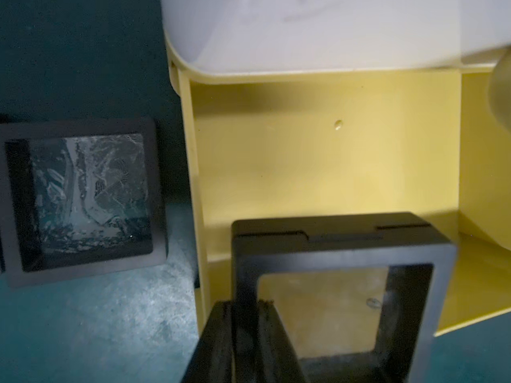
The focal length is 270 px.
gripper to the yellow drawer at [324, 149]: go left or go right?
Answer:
right
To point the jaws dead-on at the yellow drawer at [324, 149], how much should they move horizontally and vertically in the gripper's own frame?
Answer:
0.048 m to the right / 0.022 m up
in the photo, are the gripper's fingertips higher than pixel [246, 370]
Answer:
yes
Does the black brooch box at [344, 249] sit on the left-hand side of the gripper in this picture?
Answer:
no
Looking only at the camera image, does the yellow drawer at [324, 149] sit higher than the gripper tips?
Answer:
yes
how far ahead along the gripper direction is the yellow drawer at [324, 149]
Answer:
0.092 m
